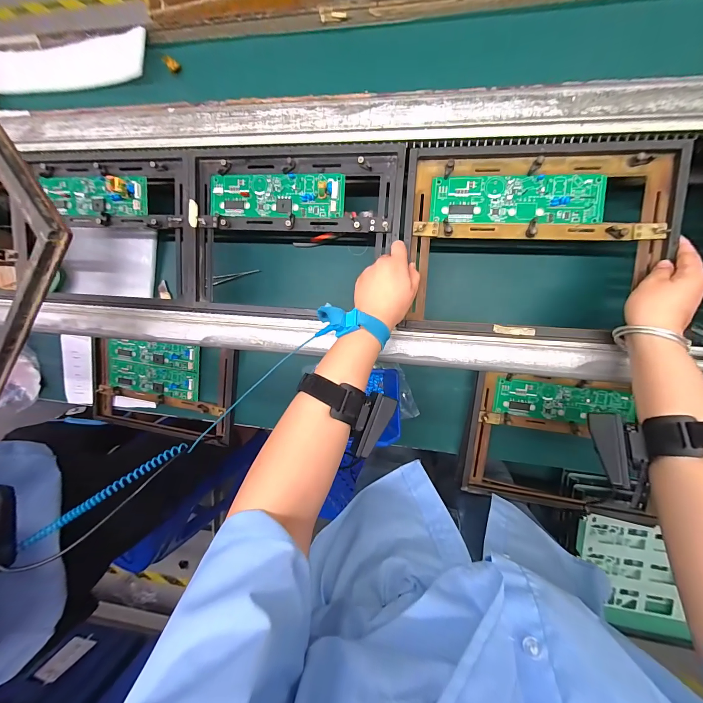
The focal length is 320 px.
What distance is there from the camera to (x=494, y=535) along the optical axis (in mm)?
401

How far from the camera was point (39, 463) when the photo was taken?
0.460 m

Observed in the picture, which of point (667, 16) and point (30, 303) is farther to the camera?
point (667, 16)

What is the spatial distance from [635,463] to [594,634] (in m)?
0.167

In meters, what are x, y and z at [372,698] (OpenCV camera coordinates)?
(0.011, 0.184, 0.169)

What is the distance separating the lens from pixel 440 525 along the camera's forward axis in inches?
14.99

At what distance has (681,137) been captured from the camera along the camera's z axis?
1.160ft

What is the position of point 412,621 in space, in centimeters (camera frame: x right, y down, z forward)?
(4.6, 20.2, 23.9)

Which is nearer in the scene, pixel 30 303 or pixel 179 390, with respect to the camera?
pixel 30 303

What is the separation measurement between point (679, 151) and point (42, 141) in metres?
0.874

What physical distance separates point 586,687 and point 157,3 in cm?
144.2

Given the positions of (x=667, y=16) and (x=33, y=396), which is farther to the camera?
(x=33, y=396)

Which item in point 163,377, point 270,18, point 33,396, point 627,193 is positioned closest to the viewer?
point 627,193

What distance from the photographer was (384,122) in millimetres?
396

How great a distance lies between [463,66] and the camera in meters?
0.541

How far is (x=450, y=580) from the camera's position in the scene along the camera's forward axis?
0.858 feet

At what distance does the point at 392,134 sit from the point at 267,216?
195 millimetres

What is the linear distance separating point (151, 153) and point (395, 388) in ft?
1.651

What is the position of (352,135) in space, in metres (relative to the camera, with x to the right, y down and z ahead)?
(0.001, -0.276, 0.409)

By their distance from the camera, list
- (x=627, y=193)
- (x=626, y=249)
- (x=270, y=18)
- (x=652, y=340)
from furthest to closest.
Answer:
(x=270, y=18)
(x=627, y=193)
(x=626, y=249)
(x=652, y=340)

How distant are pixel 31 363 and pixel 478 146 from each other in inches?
35.43

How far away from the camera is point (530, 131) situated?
37.2 cm

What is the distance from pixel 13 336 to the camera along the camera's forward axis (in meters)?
0.283
